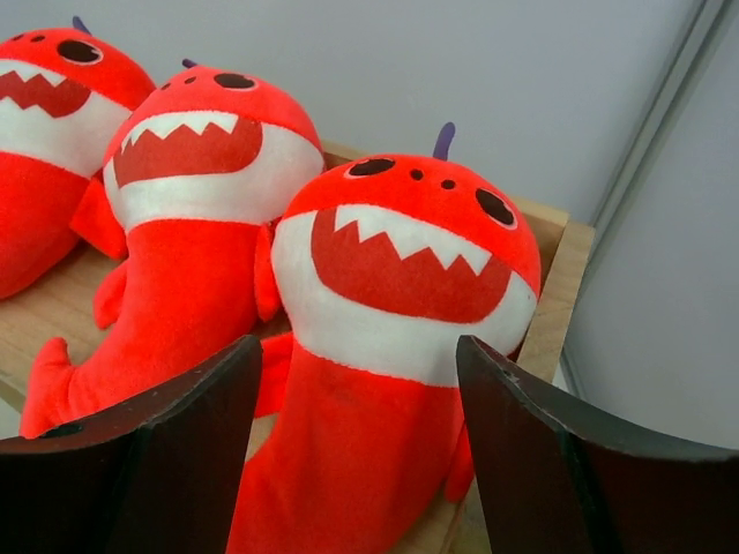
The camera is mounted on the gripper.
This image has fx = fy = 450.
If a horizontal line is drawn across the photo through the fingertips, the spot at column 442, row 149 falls above it.
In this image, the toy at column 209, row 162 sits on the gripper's left.
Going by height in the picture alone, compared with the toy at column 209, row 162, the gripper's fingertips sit lower.
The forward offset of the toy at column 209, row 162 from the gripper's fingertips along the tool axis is 93 millimetres.
